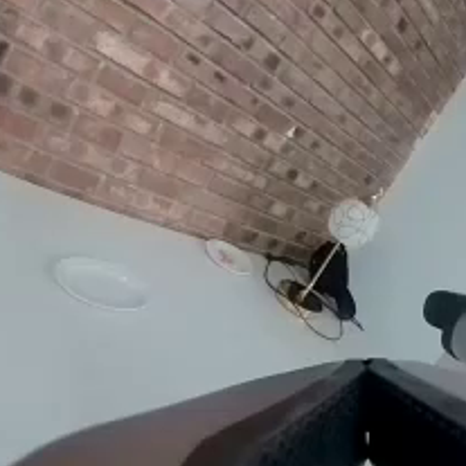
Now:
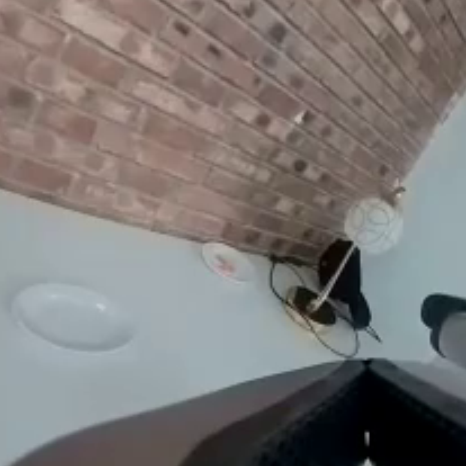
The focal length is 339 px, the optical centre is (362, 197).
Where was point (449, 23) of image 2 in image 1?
[423, 49]
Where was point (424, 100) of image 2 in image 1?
[403, 117]
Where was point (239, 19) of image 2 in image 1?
[240, 51]
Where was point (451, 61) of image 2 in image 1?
[427, 82]
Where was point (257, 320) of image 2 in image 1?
[253, 309]
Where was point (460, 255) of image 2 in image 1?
[438, 255]
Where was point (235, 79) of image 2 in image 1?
[236, 100]
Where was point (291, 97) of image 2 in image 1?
[284, 115]
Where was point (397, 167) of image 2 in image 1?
[380, 177]
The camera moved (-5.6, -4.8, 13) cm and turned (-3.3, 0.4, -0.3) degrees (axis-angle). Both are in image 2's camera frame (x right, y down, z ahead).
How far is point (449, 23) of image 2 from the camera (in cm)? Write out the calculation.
In image 1: (423, 49)
Lens distortion: too large to triangulate
Depth ≈ 95.9 cm
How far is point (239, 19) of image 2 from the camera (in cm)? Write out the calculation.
In image 1: (240, 51)
Lens distortion: too large to triangulate
Depth ≈ 59.7 cm
